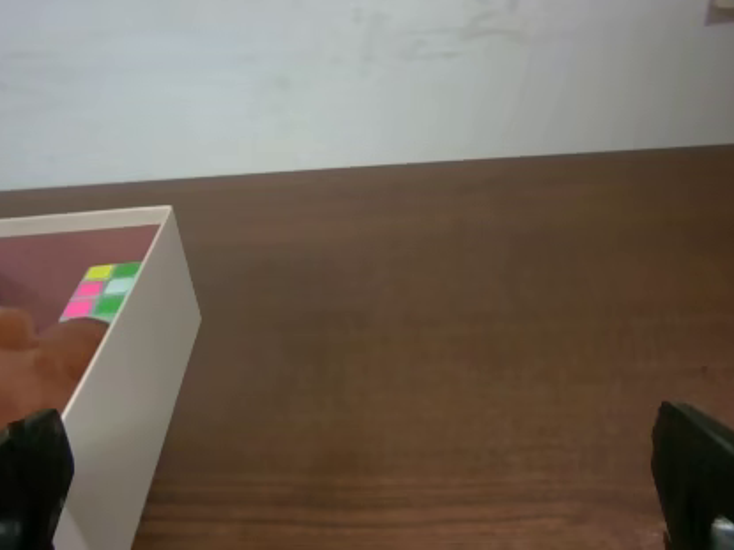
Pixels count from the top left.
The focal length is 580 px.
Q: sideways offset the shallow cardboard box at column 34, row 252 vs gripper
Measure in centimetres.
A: Left 20.7 cm.
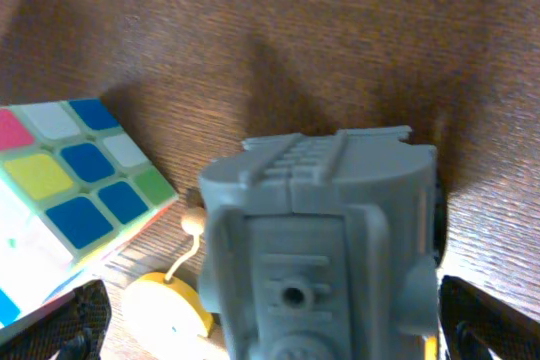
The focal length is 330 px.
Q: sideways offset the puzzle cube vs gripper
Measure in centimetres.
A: Left 6.5 cm.
